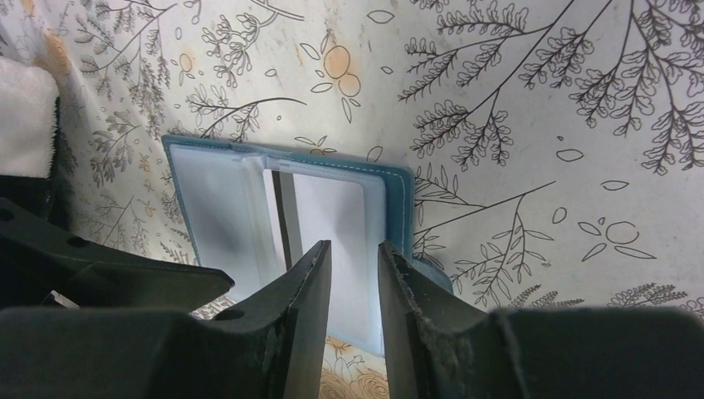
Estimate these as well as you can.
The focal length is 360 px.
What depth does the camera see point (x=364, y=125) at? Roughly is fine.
143 millimeters or so.
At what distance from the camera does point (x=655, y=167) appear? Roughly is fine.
Point (x=655, y=167) sits about 99 millimeters away.
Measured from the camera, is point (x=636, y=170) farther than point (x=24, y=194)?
nope
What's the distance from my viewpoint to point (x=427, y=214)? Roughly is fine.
144 millimeters from the camera.
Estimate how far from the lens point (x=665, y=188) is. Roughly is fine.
100 millimeters or so.
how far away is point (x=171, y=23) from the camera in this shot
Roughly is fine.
178 millimeters or so.
